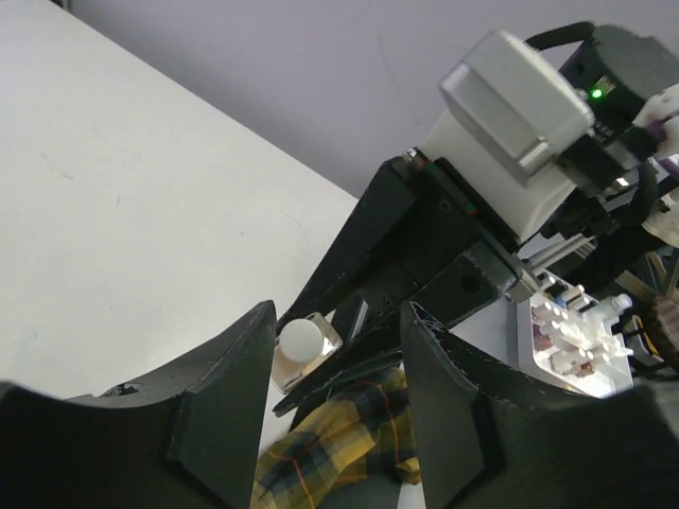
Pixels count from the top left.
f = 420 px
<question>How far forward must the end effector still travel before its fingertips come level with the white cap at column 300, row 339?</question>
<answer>0.5 centimetres</answer>
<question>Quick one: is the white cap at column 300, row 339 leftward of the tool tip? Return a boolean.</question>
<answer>True</answer>
